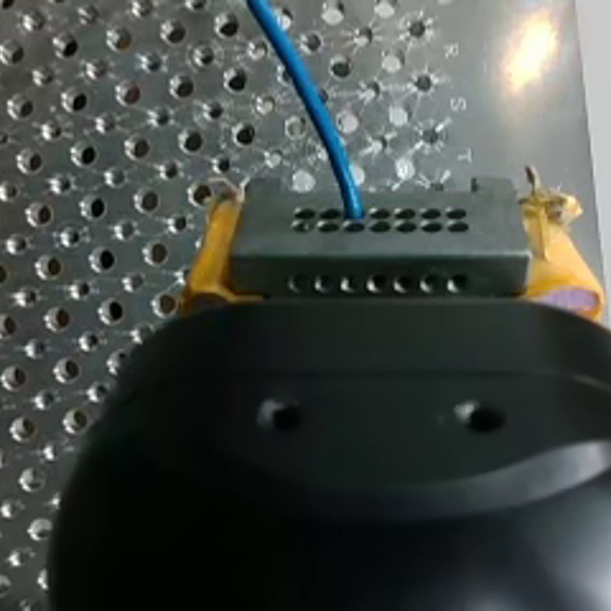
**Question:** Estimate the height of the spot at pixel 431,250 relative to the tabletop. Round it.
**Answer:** 0.18 m

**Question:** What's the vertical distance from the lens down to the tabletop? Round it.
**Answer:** 0.30 m

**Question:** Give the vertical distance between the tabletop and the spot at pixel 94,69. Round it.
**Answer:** 0.00 m

